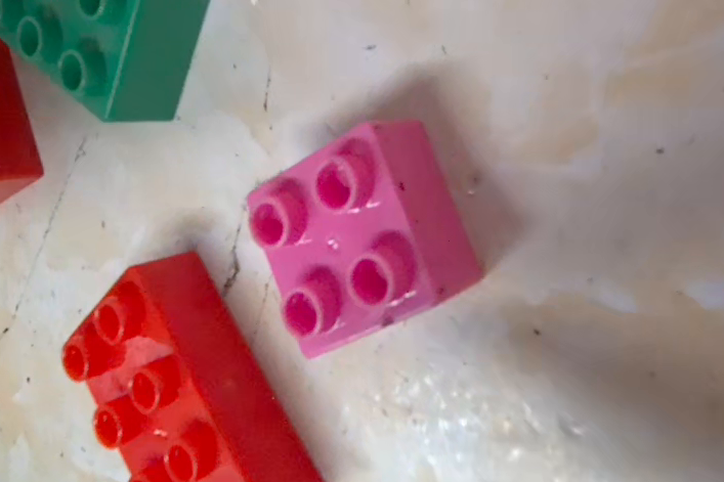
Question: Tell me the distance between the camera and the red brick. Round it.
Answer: 15 cm.

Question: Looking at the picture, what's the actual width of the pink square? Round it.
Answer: 4 cm.

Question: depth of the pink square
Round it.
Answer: 12 cm.

